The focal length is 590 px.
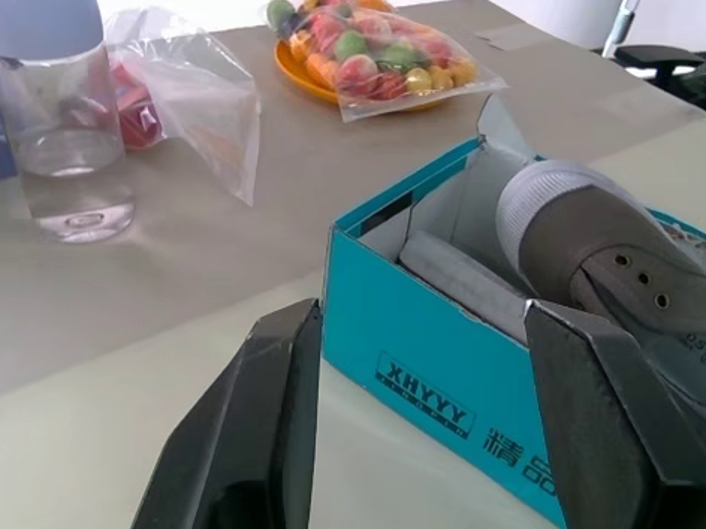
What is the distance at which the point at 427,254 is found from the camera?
0.302 m

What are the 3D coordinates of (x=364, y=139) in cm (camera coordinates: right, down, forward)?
(1.0, -10.8, 51.8)

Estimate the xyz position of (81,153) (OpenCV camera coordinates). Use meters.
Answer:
(-0.160, -0.066, 0.355)

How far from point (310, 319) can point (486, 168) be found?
10.25 inches

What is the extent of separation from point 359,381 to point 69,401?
5.76 inches

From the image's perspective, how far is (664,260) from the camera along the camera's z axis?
234mm

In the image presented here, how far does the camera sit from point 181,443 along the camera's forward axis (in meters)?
0.067

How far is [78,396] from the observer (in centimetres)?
29.9

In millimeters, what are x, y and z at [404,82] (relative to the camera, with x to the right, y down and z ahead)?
(46, -162, 529)

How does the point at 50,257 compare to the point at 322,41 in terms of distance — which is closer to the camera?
the point at 50,257

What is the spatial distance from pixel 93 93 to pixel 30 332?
0.453 feet

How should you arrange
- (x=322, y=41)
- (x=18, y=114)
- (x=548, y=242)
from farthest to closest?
(x=322, y=41), (x=18, y=114), (x=548, y=242)

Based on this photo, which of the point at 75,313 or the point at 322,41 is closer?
the point at 75,313

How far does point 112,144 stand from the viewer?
1.200 feet

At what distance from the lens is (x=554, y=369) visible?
8.6cm

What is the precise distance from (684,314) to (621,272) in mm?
28

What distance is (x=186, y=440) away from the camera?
0.219ft

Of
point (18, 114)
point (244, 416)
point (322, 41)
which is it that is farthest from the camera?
point (322, 41)

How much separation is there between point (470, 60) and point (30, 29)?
0.397 metres

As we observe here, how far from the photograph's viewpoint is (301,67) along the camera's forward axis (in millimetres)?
577

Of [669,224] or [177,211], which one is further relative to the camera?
[177,211]

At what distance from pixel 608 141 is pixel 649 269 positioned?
37.1 centimetres

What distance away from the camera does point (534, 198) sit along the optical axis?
26.6 centimetres
